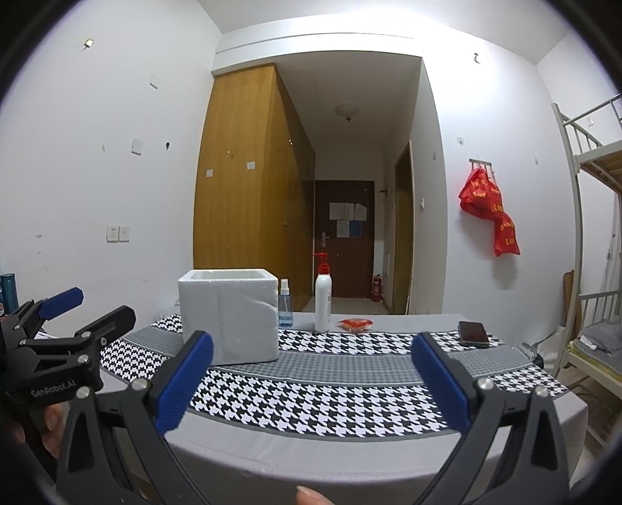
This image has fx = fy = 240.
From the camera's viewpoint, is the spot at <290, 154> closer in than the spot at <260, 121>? no
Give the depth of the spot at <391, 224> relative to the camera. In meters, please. 3.25 meters
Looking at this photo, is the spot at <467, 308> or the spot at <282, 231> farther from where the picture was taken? the spot at <282, 231>
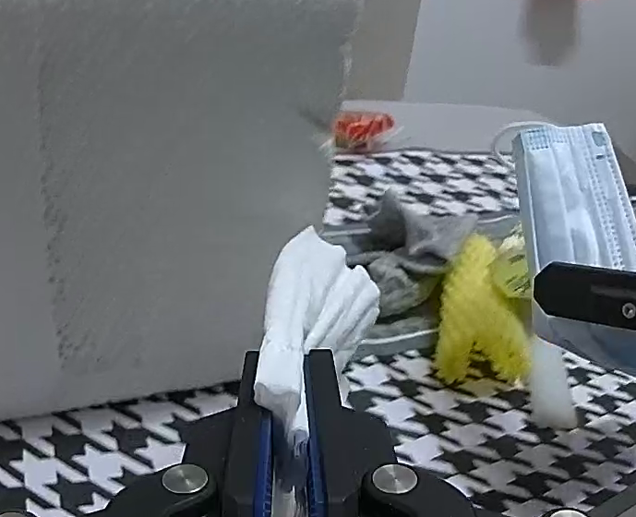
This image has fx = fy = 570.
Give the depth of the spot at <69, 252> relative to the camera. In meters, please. 0.17 meters
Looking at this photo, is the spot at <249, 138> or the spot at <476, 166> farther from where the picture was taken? the spot at <476, 166>
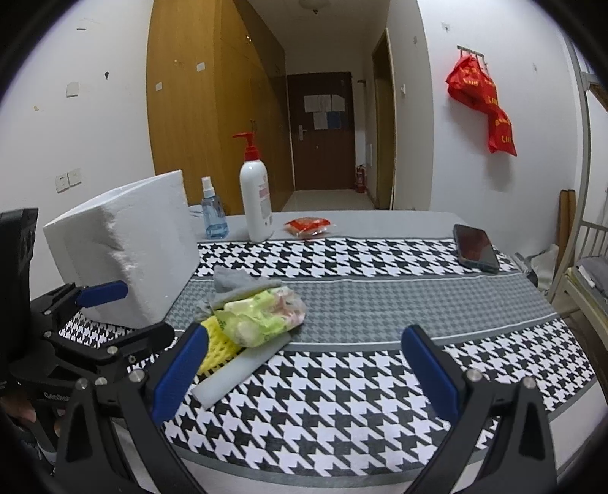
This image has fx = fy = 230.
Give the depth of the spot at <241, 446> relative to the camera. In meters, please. 0.13 meters
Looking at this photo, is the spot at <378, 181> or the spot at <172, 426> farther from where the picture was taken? the spot at <378, 181>
